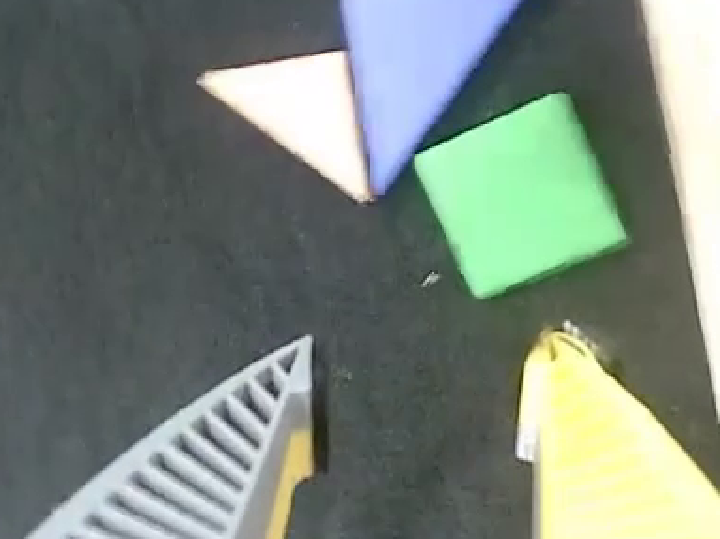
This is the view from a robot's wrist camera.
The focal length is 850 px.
At what distance from the camera does the spot at pixel column 328, row 136 appear? Answer in a sentence.
Answer: Looking through the camera, the spot at pixel column 328, row 136 is about 195 millimeters away.
What is the Euclidean distance between the spot at pixel column 83, row 523 and the spot at pixel column 328, row 136? Answer in a sentence.
Answer: The vector from the spot at pixel column 83, row 523 to the spot at pixel column 328, row 136 has a length of 121 millimeters.
Find the depth of the spot at pixel column 211, row 521. Answer in a sentence.
Answer: The spot at pixel column 211, row 521 has a depth from the camera of 93 millimeters.
